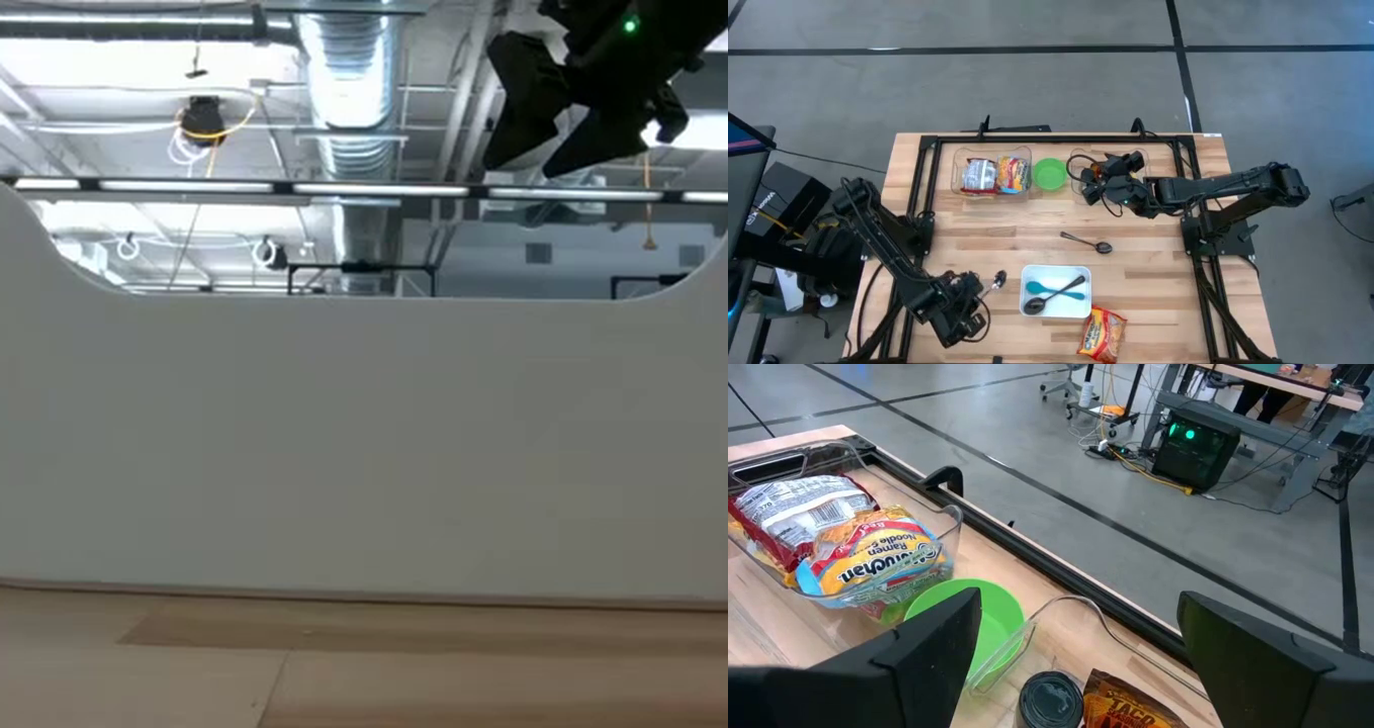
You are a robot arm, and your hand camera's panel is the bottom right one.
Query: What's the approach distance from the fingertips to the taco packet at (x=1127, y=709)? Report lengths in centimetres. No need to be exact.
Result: Around 9 centimetres to go.
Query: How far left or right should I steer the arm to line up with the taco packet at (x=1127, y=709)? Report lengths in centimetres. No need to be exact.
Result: I'd say 5 centimetres to the right.
